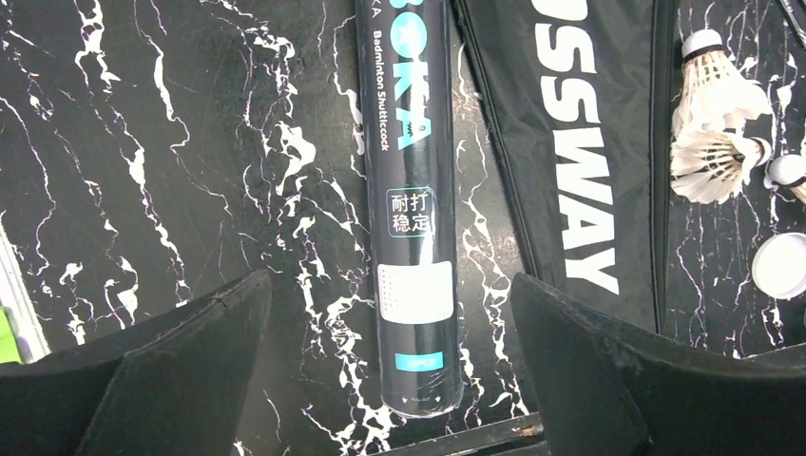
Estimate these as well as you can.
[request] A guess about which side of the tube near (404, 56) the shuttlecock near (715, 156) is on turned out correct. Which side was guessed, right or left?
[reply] Right.
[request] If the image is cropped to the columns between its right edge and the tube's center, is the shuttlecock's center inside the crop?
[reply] Yes.
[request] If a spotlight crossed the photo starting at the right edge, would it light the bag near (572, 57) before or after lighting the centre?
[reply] Before.
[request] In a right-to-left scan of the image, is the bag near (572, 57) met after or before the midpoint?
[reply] Before.
